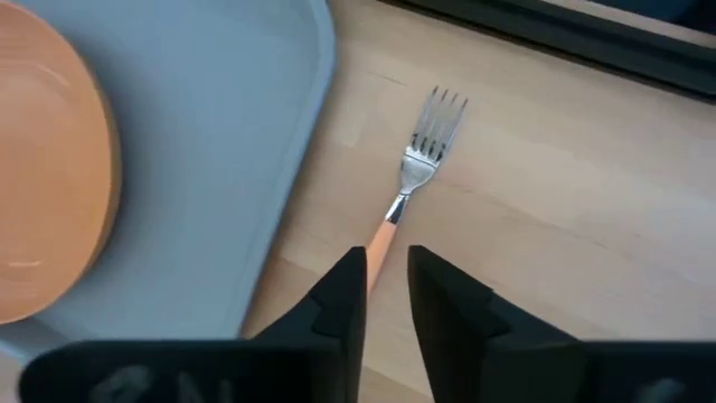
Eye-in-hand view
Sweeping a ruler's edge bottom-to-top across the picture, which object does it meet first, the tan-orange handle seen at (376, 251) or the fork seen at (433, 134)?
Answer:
the tan-orange handle
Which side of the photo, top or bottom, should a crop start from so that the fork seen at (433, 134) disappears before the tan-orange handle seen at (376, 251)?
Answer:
top
